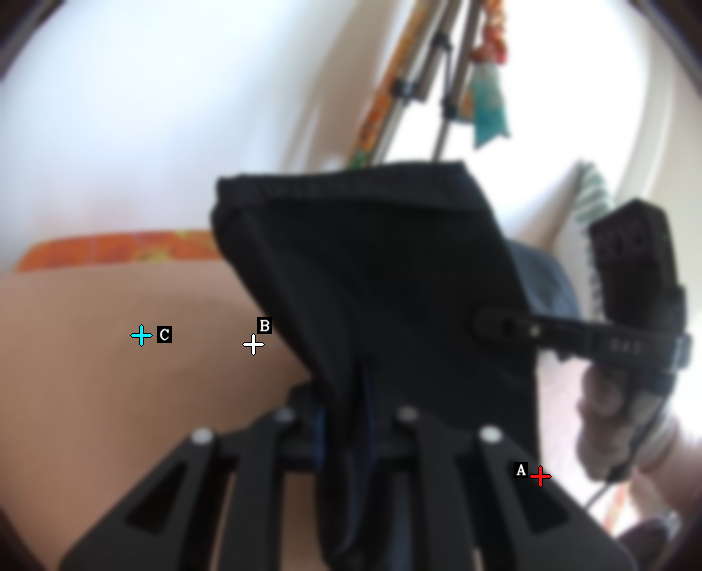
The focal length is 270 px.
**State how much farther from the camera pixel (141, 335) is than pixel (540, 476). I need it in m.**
0.171 metres

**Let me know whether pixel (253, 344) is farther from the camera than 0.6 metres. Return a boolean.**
False

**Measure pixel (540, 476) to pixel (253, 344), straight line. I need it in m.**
0.253 metres

